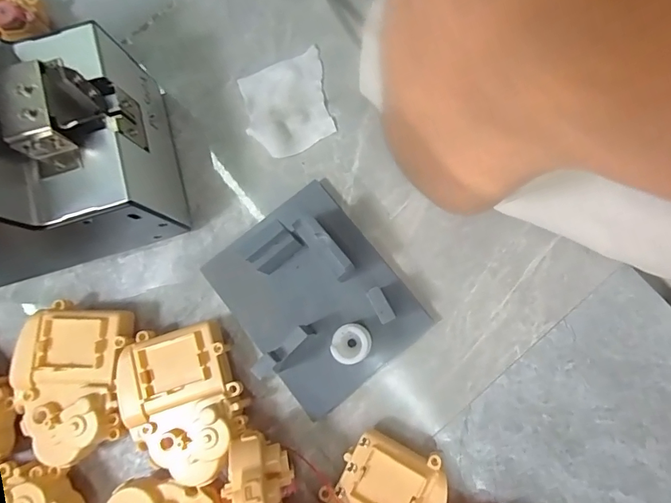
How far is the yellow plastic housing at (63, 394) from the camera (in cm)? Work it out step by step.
Endpoints: (64, 300), (64, 467)
True size ~ 11.5 cm
Apparent size = 467 - 300 = 167 px
Focal length ~ 440 px
Distance = focal length * true size / apparent size = 440 * 11.5 / 167 = 30.3 cm
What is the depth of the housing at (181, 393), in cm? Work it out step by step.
Endpoints: (199, 322), (199, 487)
True size ~ 11.0 cm
Apparent size = 487 - 322 = 165 px
Distance = focal length * true size / apparent size = 440 * 11.0 / 165 = 29.3 cm
